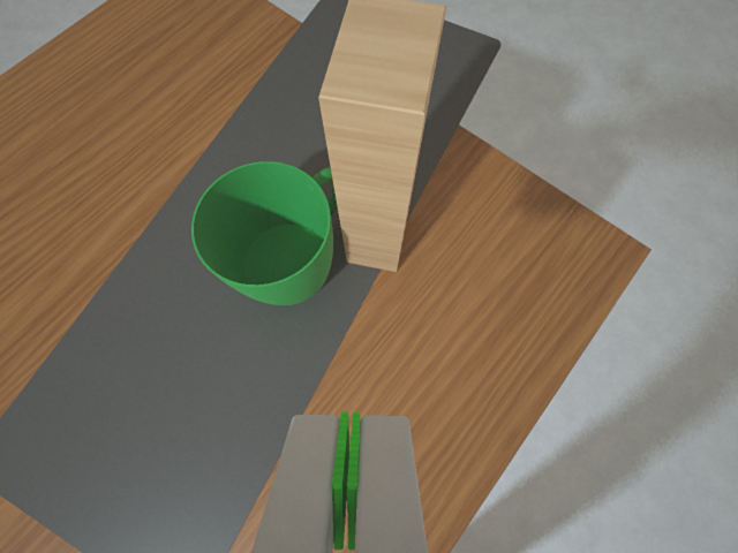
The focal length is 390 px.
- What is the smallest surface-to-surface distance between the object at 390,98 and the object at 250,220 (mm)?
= 6
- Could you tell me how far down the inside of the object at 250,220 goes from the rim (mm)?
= 82
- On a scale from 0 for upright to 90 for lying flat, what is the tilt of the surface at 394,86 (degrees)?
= 90
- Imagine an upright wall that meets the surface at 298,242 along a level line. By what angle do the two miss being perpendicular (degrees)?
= 0
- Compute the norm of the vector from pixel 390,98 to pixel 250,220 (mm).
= 206
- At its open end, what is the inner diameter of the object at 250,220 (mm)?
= 91
